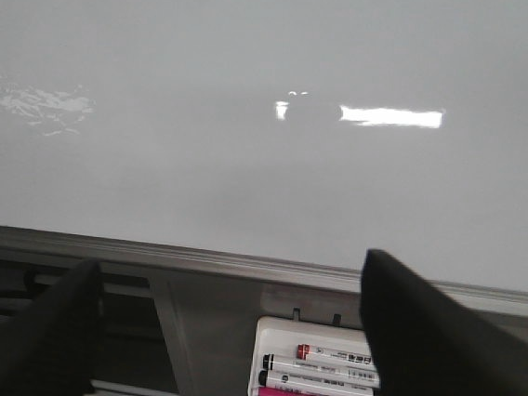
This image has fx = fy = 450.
Input: If the next step is backing off from the marker at pixel (x=283, y=363), which way, left or right in the camera image, should the gripper head?
a) left b) right
Output: a)
Input: Which side of the gripper, left or right, faces toward the marker at pixel (x=283, y=363) in the camera image?
a) left b) right
Output: b)
